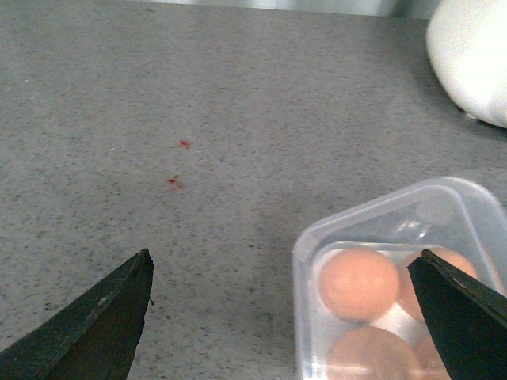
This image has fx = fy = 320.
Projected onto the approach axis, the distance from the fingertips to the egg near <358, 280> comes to 5.1 centimetres.
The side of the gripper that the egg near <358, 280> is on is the right.
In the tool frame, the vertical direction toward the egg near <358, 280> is down.
